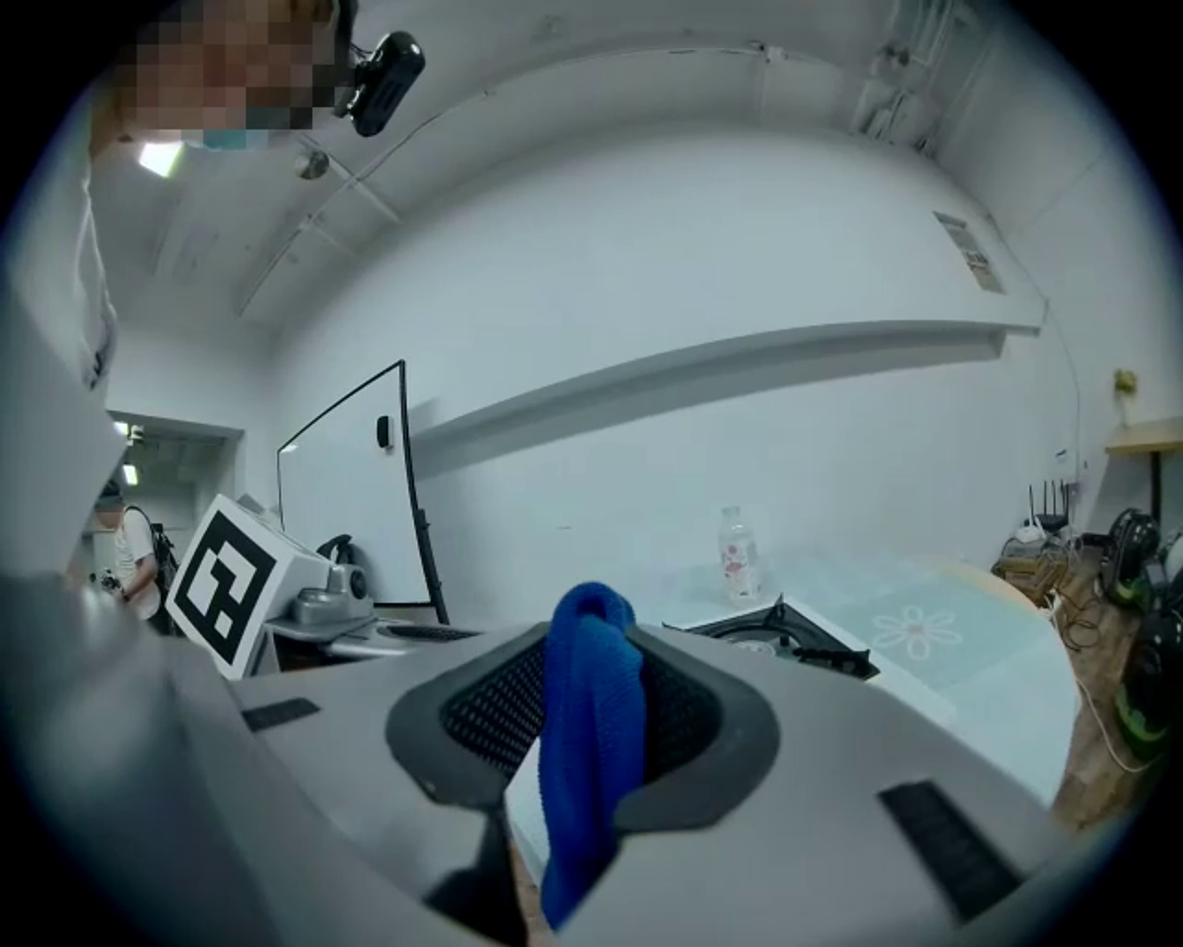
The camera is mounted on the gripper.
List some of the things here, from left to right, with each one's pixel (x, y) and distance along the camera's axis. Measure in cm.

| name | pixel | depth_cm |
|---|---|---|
| whiteboard | [333, 476] | 92.3 |
| clear plastic bottle | [738, 550] | 54.6 |
| black gas stove | [780, 631] | 30.0 |

